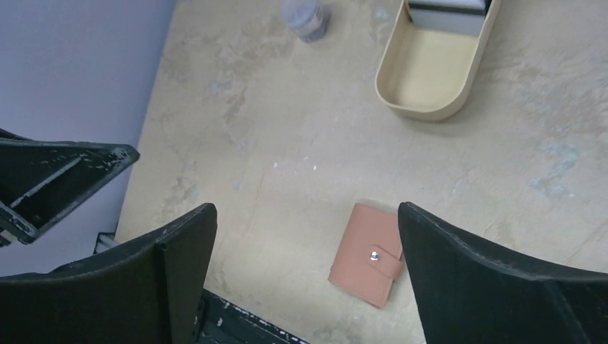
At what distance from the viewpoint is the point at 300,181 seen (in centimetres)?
45.4

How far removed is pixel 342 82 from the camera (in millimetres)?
446

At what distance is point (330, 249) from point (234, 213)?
0.185m

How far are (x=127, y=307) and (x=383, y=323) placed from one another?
0.342 metres

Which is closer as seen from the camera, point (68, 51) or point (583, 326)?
point (583, 326)

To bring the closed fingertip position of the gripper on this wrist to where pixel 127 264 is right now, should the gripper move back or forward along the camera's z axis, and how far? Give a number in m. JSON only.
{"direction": "back", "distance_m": 0.072}

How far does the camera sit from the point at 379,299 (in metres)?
0.352

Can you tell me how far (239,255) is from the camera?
49.1 cm

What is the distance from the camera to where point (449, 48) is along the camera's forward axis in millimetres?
365

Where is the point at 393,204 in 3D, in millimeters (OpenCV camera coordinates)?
(102, 33, 377)

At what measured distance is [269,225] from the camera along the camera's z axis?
469 mm

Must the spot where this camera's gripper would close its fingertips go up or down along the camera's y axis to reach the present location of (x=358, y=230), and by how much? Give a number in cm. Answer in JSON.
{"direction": "down", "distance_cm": 4.9}

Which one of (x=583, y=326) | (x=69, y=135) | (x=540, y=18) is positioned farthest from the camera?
(x=69, y=135)

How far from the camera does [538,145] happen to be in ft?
1.017

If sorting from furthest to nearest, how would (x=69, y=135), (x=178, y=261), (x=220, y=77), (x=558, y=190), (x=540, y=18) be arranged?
1. (x=69, y=135)
2. (x=220, y=77)
3. (x=540, y=18)
4. (x=558, y=190)
5. (x=178, y=261)

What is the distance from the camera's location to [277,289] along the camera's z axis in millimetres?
444

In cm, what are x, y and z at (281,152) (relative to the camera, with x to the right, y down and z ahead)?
(-4.4, -3.9, 48.2)

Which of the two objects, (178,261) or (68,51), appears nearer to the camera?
(178,261)

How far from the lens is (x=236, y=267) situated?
0.490 metres

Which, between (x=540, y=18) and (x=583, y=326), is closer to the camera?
(x=583, y=326)

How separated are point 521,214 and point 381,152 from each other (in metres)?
0.164

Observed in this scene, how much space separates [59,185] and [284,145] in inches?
12.03

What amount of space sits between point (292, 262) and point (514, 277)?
39.1 centimetres

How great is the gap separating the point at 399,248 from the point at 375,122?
16.4cm

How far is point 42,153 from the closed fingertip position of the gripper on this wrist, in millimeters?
190

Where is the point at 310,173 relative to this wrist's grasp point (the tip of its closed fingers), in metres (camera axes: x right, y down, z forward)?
(0.003, -0.021, 0.297)

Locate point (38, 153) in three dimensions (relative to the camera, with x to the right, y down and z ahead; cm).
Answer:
(-18.2, -1.6, 20.6)
